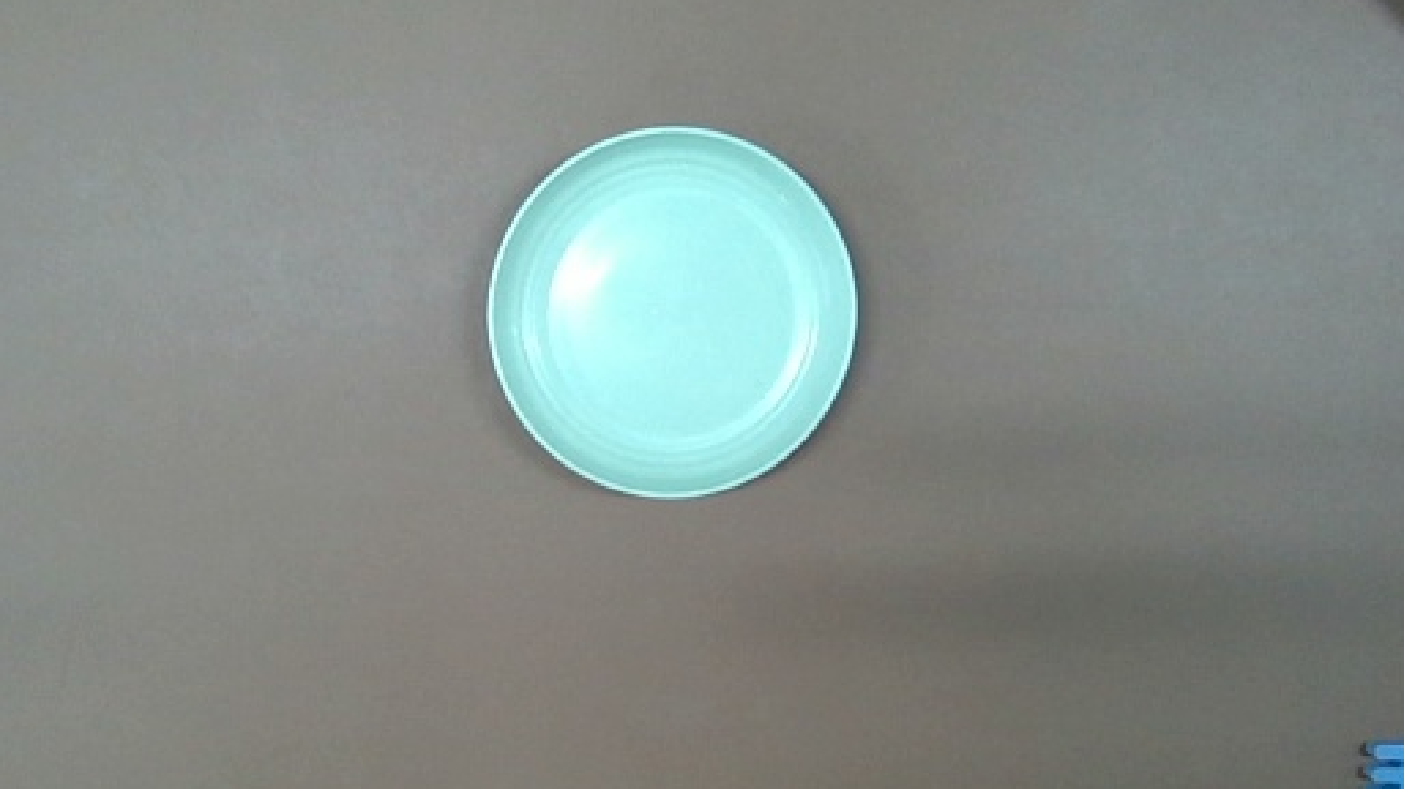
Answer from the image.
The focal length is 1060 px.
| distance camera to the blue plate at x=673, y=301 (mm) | 594 |
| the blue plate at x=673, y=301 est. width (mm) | 198 |
